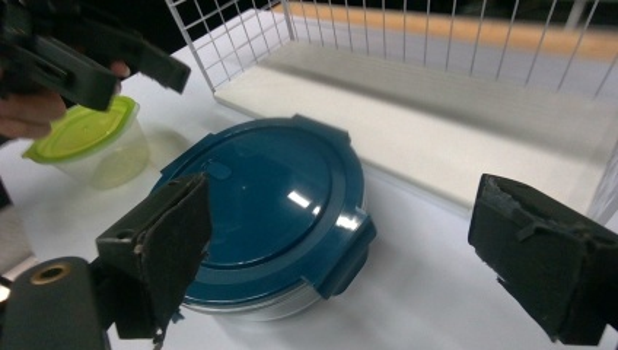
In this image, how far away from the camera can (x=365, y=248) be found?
172 mm

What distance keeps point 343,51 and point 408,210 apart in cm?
25.5

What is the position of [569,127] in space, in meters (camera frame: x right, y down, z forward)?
(0.208, -0.038, 0.251)

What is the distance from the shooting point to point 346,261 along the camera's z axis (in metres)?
0.162

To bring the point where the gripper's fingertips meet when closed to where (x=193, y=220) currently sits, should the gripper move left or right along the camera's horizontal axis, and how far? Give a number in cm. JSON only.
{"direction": "left", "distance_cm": 3.9}

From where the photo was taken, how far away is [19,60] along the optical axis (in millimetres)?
165

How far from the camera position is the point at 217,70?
1.568 feet

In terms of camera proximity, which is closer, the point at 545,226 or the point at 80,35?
the point at 545,226

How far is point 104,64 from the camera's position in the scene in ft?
0.797

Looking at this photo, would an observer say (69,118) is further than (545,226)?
Yes

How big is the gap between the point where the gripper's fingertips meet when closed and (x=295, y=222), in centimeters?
7.0

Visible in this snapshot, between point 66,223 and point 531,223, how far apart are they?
387 millimetres

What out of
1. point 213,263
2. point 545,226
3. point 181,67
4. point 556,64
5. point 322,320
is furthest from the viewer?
point 556,64

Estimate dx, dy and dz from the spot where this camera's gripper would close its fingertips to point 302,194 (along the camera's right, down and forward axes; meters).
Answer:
(-0.012, 0.005, 0.076)

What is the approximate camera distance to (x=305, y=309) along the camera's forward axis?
0.210 metres

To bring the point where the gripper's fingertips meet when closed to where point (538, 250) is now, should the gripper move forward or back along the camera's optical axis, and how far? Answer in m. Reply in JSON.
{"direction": "back", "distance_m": 0.044}

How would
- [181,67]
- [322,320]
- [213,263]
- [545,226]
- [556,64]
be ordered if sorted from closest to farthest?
[545,226] → [213,263] → [322,320] → [181,67] → [556,64]

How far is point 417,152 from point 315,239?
14.4 centimetres

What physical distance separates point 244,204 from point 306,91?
21.4 centimetres

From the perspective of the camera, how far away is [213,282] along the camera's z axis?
16.5 cm

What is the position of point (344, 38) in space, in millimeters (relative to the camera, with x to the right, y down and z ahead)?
(52, -195, 454)

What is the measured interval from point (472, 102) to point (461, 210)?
0.120 metres

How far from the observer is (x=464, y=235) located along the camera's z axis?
0.732 ft

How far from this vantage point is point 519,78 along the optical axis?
31.3 centimetres

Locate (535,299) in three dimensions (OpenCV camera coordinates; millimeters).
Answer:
(51, 28, 70)

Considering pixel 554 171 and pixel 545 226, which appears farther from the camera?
pixel 554 171

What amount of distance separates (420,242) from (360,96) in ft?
0.572
